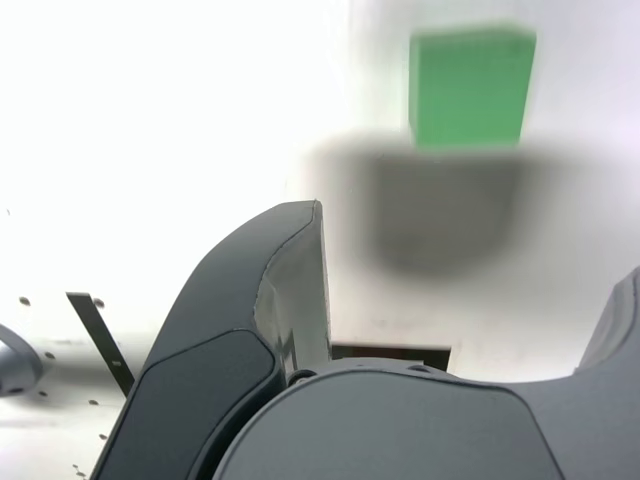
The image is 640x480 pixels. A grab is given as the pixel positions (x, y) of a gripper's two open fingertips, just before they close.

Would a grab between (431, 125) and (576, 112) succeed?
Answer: No

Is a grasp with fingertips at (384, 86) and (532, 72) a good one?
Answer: Yes

